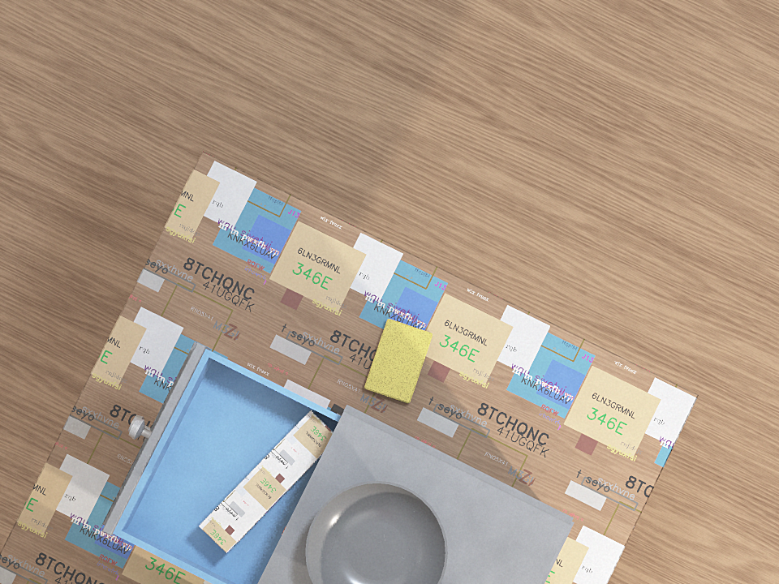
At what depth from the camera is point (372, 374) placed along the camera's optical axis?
3.301 meters

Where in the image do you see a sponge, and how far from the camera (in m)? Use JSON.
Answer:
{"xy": [398, 361], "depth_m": 3.303}

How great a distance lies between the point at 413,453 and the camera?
111.89 inches

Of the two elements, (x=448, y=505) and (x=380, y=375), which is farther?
(x=380, y=375)

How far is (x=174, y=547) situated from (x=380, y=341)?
0.526m

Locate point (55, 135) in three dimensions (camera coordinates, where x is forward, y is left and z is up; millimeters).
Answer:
(4051, 586, 274)

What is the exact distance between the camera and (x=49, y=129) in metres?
4.052

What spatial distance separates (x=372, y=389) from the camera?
129.92 inches

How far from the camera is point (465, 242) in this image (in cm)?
403.8

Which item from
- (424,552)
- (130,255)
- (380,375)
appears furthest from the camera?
(130,255)

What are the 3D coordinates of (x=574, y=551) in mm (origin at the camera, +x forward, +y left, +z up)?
(3309, -266, -371)

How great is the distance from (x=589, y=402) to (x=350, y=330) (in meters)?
0.359

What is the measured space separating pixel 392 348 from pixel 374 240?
16.1 cm

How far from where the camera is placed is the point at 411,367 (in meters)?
3.302

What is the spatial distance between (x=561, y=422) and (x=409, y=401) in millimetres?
222

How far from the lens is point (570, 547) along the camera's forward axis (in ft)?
10.857

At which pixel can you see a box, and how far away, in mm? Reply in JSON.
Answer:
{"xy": [268, 482], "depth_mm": 2891}

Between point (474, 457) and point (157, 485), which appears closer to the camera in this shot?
point (157, 485)

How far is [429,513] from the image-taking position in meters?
2.801
